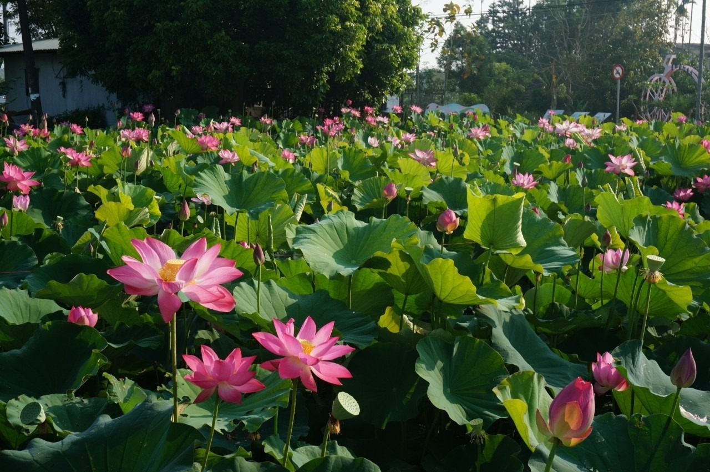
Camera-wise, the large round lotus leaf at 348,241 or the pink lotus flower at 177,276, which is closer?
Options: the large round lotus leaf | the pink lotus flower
the pink lotus flower

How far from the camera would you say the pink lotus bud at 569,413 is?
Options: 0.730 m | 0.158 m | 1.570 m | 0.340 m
1.570 m

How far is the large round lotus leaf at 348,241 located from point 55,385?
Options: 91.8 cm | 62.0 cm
91.8 cm

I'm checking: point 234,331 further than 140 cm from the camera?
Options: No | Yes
Yes

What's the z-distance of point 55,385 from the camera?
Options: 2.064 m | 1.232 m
2.064 m

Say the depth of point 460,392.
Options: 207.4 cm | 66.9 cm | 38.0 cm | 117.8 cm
207.4 cm

